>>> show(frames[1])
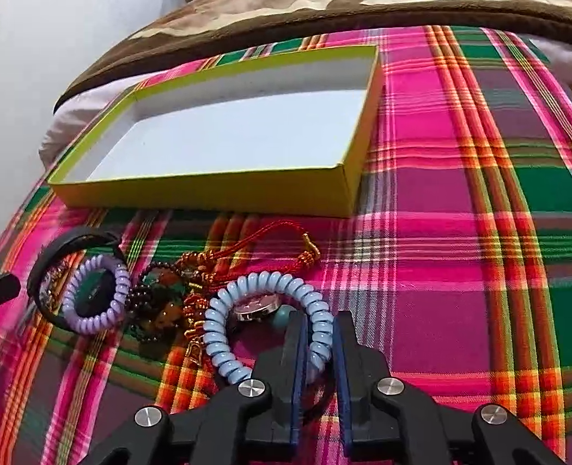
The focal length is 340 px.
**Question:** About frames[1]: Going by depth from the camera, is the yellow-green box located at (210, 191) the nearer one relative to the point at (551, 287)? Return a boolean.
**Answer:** false

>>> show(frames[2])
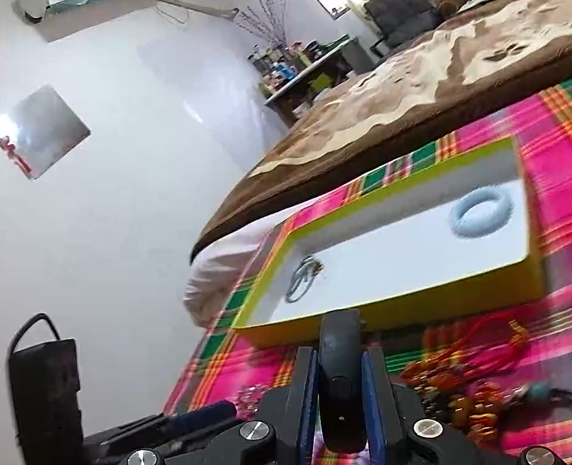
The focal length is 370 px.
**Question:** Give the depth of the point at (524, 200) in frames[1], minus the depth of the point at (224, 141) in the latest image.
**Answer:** -2058 mm

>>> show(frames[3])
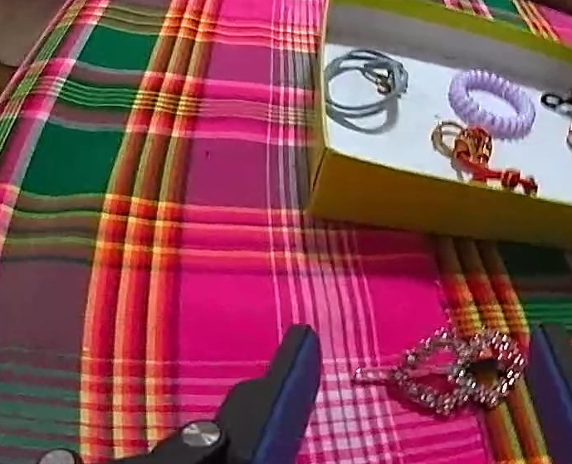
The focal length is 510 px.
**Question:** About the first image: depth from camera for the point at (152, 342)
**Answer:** about 153 mm

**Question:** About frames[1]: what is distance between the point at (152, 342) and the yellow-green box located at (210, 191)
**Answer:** about 86 mm

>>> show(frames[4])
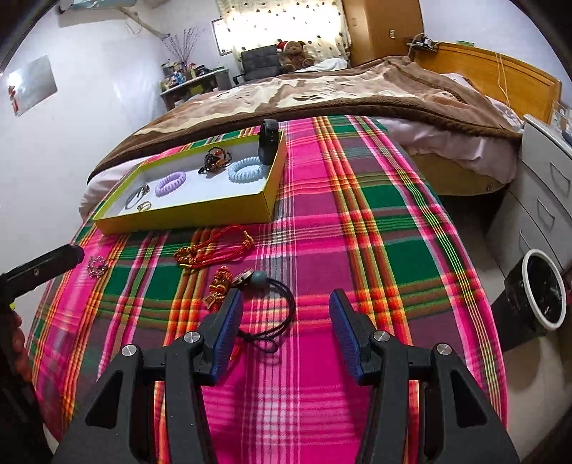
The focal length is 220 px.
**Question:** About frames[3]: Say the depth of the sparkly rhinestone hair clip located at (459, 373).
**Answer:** about 157 mm

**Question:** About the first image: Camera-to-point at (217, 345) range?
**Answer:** about 117 mm

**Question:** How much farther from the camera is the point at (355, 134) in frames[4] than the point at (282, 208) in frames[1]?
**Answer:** 124 mm

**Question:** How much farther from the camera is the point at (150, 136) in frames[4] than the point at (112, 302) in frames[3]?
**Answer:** 543 mm

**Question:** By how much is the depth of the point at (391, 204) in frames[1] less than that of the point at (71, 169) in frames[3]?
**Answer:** 26 mm

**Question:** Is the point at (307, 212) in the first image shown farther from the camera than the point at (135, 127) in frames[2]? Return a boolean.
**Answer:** false

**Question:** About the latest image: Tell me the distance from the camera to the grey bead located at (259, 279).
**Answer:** about 153 mm

